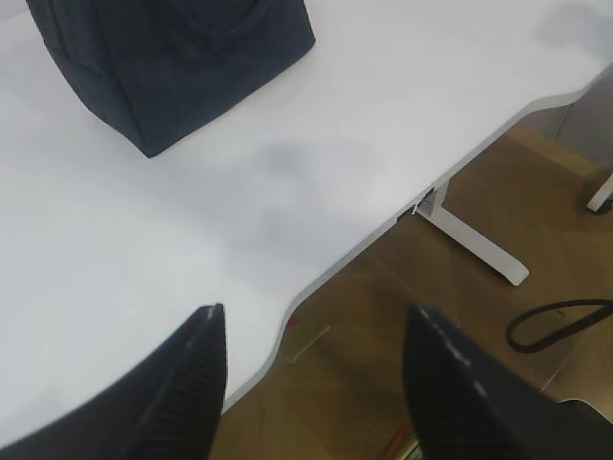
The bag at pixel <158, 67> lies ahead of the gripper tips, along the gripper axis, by 9 inches.
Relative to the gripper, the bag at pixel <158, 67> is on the left.
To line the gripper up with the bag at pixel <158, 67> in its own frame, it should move 4 inches to the left and 2 inches up.
